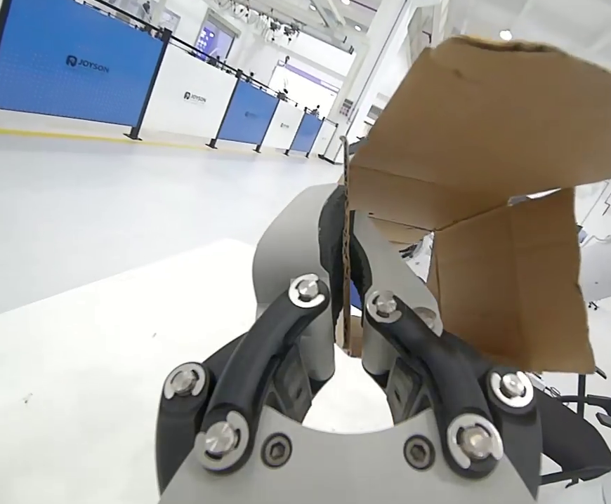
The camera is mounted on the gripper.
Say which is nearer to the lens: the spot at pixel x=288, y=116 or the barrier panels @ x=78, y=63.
The barrier panels @ x=78, y=63
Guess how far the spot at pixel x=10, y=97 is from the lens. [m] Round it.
2.50 m
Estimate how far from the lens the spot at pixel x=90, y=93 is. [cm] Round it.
300 cm
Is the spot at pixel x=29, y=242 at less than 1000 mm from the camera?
No
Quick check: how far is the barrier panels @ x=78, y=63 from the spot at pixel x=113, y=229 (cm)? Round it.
174 cm
